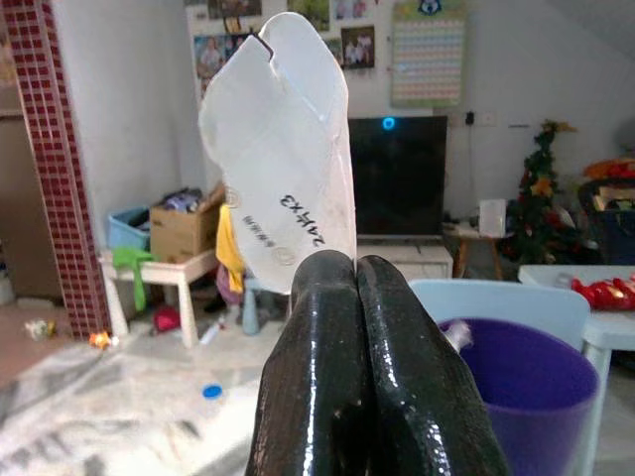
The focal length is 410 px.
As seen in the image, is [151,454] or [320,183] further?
[151,454]

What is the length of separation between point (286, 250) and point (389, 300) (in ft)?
0.28

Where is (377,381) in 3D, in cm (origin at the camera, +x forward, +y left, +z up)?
(6.0, -0.9, -2.2)

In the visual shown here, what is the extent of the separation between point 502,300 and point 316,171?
84.8cm

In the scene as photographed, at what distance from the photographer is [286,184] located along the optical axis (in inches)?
5.71

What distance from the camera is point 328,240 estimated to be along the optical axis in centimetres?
14.1

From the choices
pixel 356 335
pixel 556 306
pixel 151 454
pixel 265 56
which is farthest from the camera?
pixel 151 454

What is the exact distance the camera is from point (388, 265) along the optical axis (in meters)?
0.09

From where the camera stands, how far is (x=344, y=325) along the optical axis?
66 mm

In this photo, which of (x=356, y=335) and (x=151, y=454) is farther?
(x=151, y=454)

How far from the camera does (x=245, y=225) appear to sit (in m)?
0.15

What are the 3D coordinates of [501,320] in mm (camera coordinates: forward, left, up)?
(816, -368, -172)

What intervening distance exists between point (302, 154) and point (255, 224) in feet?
0.11

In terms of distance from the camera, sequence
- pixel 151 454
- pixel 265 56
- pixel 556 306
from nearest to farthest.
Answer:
1. pixel 265 56
2. pixel 556 306
3. pixel 151 454

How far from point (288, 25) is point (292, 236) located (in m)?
0.07

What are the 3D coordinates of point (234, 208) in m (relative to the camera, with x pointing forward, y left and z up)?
(0.155, 0.033, 0.011)

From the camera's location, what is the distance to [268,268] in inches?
6.09

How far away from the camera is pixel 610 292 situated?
1057 mm

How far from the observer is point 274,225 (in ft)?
0.50

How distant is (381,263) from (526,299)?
89.6 cm

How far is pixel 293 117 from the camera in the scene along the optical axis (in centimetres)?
13.6

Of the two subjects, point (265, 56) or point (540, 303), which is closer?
point (265, 56)

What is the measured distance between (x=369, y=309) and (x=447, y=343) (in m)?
0.01
